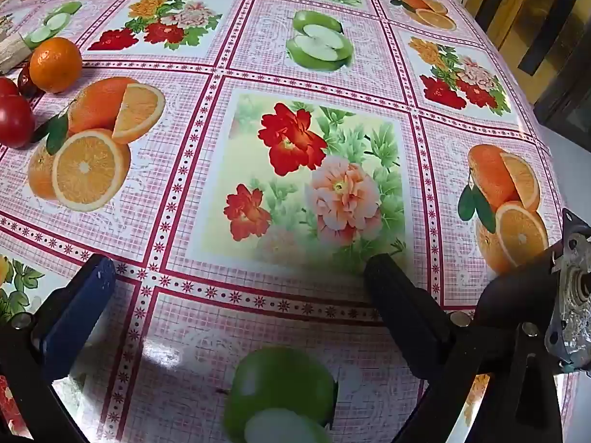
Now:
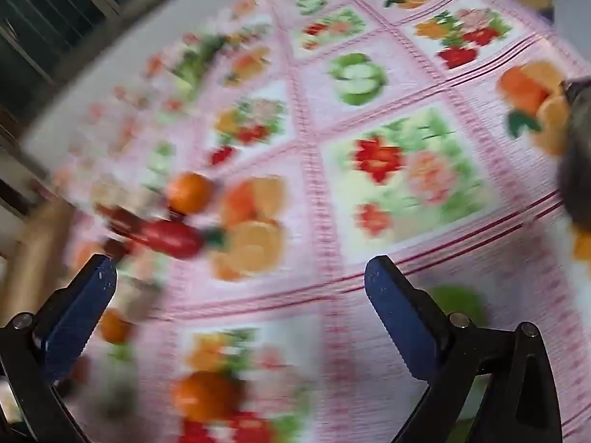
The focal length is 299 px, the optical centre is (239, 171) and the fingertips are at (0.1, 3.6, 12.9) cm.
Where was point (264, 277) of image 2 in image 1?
[78, 212]
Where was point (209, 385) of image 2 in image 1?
out of view
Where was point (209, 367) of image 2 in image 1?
out of view
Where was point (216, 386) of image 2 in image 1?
out of view
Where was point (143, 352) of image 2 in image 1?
out of view
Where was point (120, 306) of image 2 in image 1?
out of view
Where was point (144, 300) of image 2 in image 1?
out of view
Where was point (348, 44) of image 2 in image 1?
[331, 8]
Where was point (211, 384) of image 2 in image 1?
out of view
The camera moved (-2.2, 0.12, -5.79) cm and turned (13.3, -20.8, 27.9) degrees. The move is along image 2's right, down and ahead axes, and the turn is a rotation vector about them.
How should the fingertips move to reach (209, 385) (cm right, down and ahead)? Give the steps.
In image 1: out of view, so can't triangulate
Estimated depth ≈ 13.1 cm
Right of the camera ≈ -1.6 cm
Down from the camera ≈ 11.6 cm
Offset = (right, down, depth) - fingertips = (-1.6, 11.6, 13.1) - (0.1, 3.6, 12.9) = (-1.7, 8.0, 0.2) cm
Is that point where the fingertips would close? no
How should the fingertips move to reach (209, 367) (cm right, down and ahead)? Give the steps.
In image 1: out of view, so can't triangulate
Estimated depth ≈ 16.4 cm
Right of the camera ≈ -1.9 cm
Down from the camera ≈ 12.8 cm
Offset = (right, down, depth) - fingertips = (-1.9, 12.8, 16.4) - (0.1, 3.6, 12.9) = (-2.0, 9.2, 3.5) cm
Is that point where the fingertips would close? no
